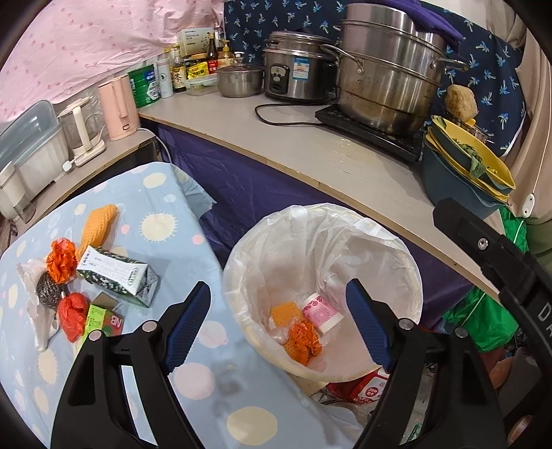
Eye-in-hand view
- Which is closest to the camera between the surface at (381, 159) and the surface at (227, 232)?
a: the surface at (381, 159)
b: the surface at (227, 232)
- a
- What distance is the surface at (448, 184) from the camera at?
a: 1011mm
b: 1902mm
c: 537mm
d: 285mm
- d
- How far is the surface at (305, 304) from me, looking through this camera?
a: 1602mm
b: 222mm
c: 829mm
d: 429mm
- d
